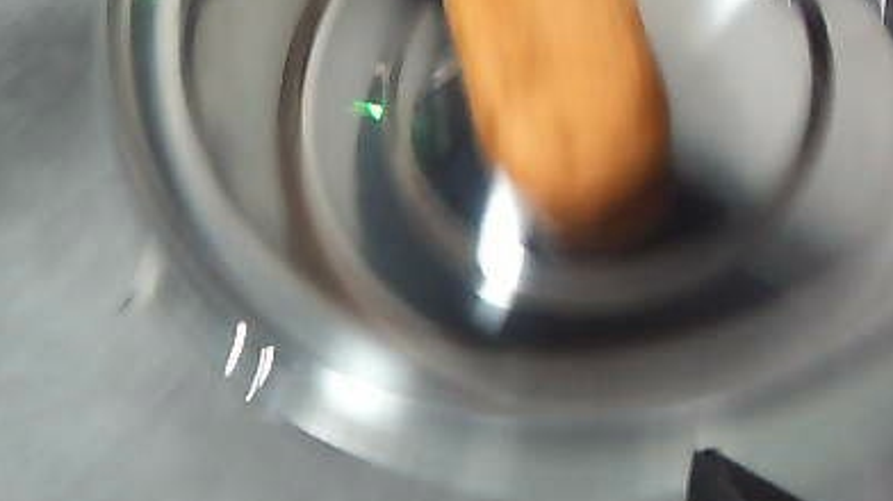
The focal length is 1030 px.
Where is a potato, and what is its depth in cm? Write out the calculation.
Position in the image: (559, 74)
Endpoints: (467, 99), (651, 46)
Size in the image = sqrt((651 - 467)**2 + (99 - 46)**2) = 191 px
Physical size ~ 4.9 cm
Distance from the camera = focal length * physical size / size in the image = 1030 * 4.9 / 191 = 26.4 cm
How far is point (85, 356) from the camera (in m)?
0.407
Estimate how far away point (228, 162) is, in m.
0.287
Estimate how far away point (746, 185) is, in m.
0.305
